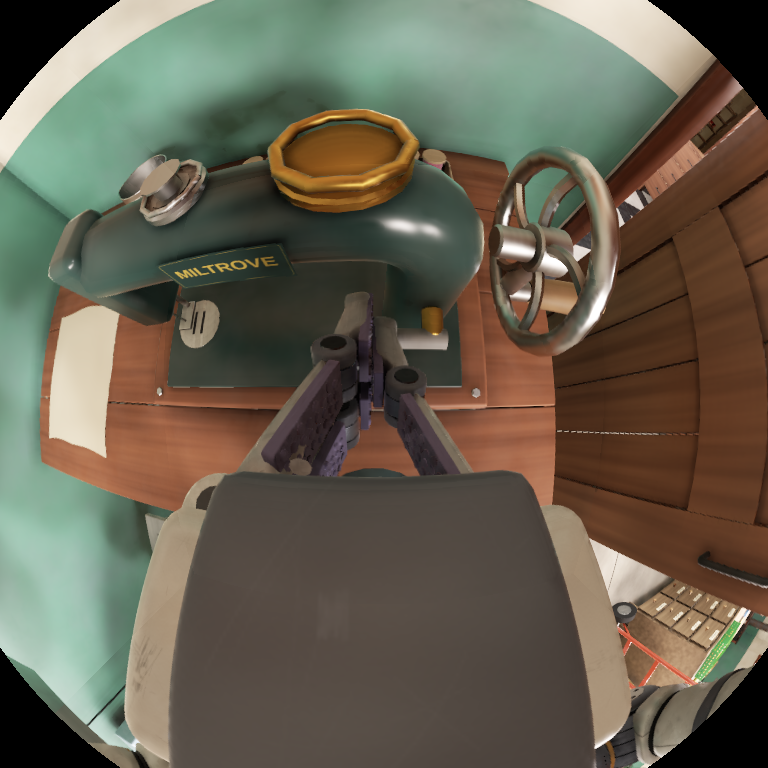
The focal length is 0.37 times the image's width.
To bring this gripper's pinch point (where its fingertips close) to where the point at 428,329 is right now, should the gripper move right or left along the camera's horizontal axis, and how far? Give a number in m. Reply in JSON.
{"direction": "right", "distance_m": 0.033}

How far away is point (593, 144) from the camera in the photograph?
250mm

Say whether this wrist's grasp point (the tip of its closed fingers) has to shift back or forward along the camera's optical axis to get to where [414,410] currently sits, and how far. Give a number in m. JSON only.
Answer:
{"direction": "back", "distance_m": 0.046}

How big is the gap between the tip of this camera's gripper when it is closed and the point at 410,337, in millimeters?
39

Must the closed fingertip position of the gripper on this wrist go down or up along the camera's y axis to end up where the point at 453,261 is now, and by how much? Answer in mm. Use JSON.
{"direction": "up", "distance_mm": 41}

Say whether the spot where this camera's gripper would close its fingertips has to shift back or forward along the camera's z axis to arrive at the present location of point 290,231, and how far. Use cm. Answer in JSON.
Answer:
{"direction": "back", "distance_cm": 3.4}

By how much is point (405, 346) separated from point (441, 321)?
0.027 m

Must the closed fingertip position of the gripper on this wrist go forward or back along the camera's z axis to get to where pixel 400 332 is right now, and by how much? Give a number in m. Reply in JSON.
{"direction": "forward", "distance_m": 0.031}

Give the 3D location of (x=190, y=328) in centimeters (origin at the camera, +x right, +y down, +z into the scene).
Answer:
(-19.5, -5.6, 23.3)

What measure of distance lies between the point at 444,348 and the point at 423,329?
0.017 meters

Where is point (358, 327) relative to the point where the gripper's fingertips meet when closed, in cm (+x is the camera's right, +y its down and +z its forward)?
(-0.3, -0.3, -3.2)

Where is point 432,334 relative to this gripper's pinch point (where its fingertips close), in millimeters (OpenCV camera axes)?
(35, -12, 32)

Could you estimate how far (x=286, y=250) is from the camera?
4.20 inches

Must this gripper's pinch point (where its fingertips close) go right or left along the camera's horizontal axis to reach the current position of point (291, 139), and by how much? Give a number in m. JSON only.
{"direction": "left", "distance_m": 0.030}

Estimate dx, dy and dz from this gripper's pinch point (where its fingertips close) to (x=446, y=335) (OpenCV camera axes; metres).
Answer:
(0.044, -0.012, 0.032)

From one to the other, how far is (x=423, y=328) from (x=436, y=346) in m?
0.014

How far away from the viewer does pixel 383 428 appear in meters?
0.291

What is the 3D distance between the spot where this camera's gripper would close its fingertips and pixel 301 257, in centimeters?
5.3

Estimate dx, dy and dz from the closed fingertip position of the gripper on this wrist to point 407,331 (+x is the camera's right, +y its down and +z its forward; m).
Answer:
(0.020, -0.014, 0.032)

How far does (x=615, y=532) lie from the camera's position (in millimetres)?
320
